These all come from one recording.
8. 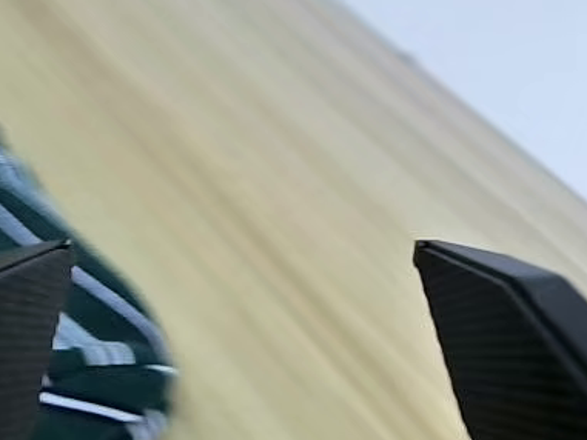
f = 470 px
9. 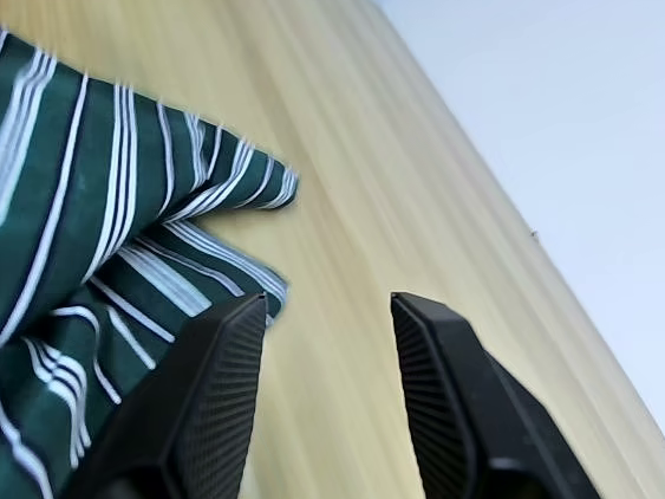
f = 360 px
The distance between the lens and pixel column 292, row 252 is 236 mm.
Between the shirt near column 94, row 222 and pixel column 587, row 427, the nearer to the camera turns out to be the shirt near column 94, row 222.
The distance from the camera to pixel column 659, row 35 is 511 mm.
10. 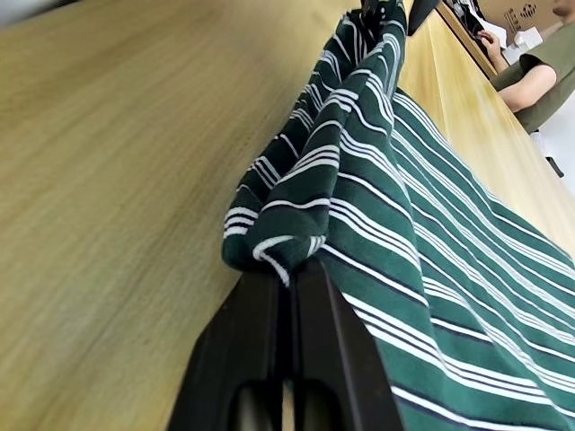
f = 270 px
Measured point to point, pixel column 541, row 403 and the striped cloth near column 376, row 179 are 136 mm apart.
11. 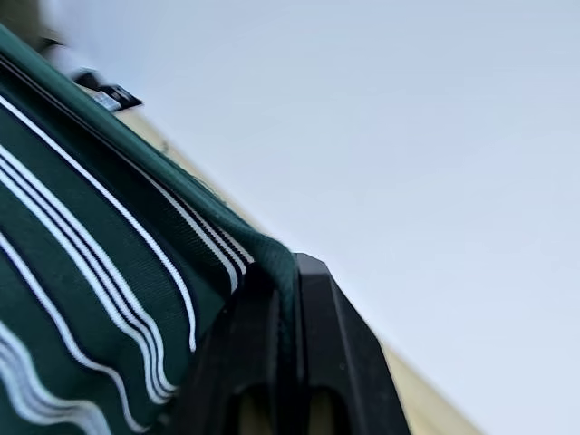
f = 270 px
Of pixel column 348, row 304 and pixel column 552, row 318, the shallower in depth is pixel column 348, row 304.
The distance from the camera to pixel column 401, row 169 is 564 mm.
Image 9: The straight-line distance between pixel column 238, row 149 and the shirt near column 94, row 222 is 99 mm.
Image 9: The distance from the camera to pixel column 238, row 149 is 218 mm.
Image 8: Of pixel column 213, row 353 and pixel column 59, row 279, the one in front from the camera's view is pixel column 59, row 279.
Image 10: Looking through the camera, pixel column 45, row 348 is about 61 mm away.
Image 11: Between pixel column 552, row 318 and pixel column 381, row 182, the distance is 391 mm.
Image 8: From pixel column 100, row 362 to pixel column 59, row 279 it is 76 mm.
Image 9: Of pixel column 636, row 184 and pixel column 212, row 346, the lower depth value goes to pixel column 212, row 346.
